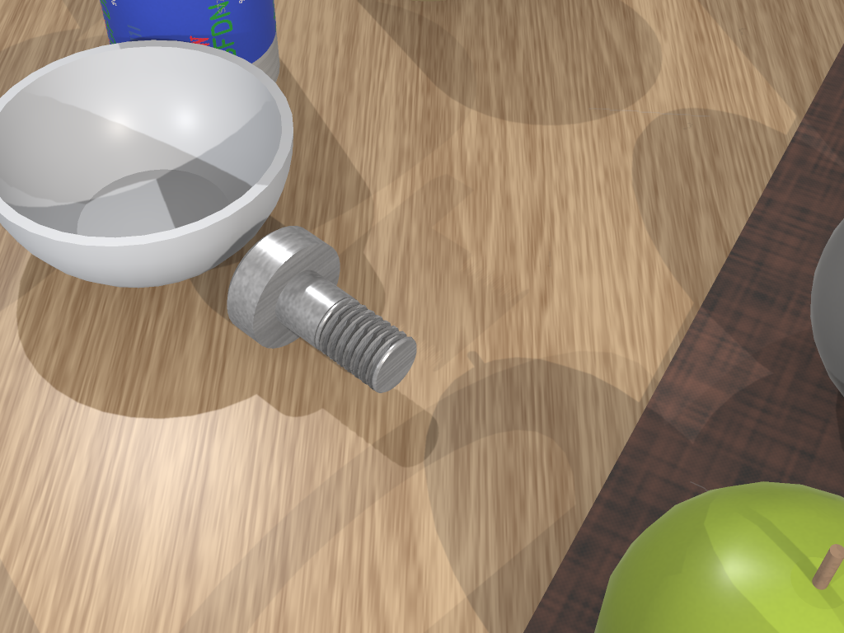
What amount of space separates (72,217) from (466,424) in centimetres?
12.7

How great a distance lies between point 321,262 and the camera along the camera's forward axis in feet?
0.941

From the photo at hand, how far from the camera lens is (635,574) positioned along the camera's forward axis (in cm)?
20.1

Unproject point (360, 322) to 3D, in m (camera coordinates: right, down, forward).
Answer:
(-0.015, 0.001, 0.272)

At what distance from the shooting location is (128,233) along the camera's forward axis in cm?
31.6

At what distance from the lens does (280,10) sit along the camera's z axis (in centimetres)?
39.5

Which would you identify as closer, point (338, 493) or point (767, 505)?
point (767, 505)

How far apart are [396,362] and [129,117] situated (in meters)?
0.120

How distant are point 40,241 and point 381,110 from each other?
12.5 cm

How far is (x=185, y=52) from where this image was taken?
322 millimetres

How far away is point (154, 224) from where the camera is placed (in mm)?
319

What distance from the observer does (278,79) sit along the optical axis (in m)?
0.369

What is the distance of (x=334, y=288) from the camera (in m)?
0.280

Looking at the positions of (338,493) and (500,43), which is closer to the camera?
(338,493)

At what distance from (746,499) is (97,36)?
277 millimetres

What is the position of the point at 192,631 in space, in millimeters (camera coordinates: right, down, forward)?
(-49, 67, 244)

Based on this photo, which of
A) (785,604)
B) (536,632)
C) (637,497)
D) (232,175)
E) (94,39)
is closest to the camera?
(785,604)

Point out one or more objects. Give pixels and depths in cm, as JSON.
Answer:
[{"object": "bolt", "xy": [314, 308], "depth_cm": 27.5}]
